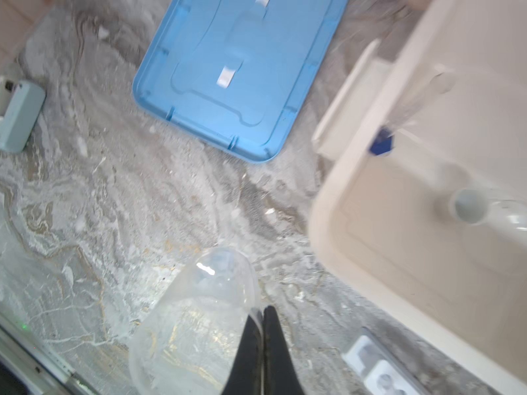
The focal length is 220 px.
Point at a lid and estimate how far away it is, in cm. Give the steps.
Location: (227, 73)
Edge pixels: (162, 19), (309, 86)
Size in pixels = √((309 - 162)² + (86 - 19)²) = 162 px
Physical size ≈ 24.9 cm
Depth = focal length × physical size / size in pixels = 220 × 24.9 / 162 = 33.8 cm
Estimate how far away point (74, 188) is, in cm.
33.8
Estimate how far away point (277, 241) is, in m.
0.32
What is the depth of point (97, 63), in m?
0.36
